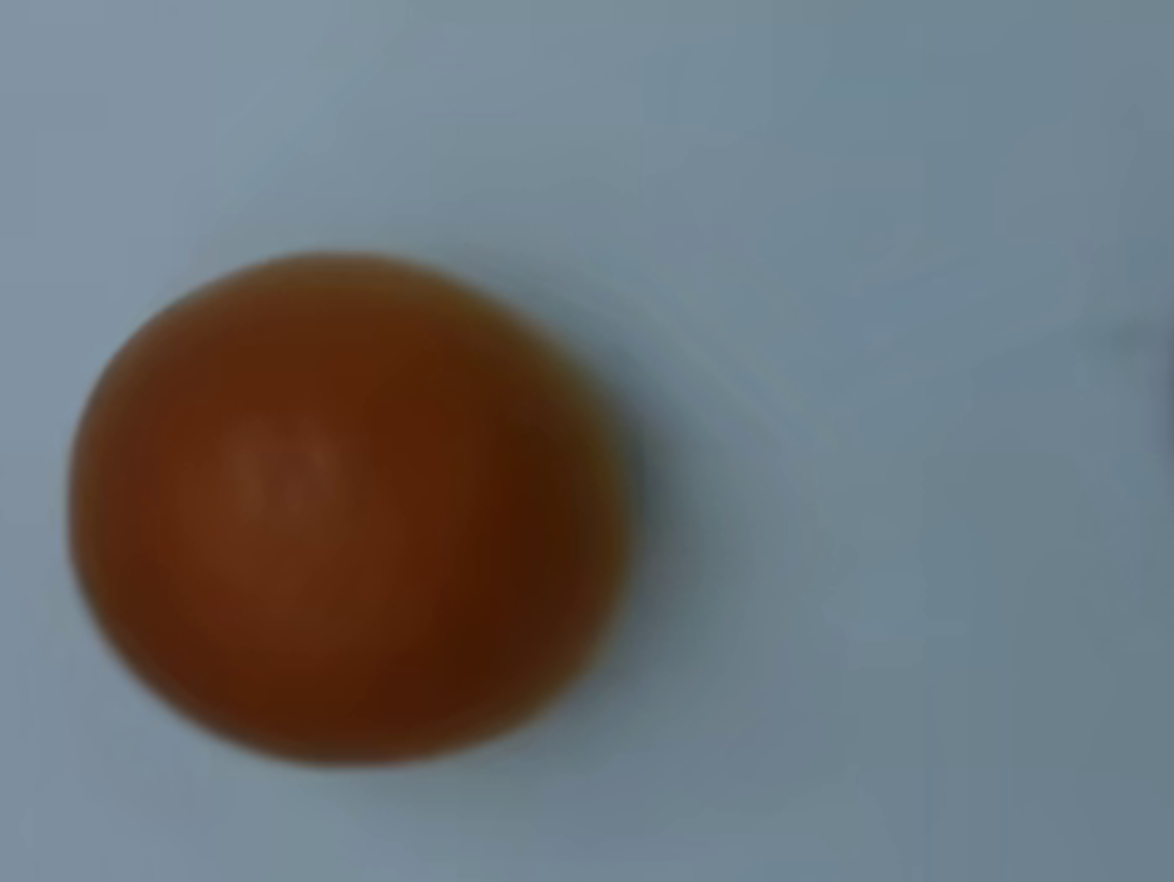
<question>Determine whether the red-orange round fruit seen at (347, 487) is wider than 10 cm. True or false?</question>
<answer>False.</answer>
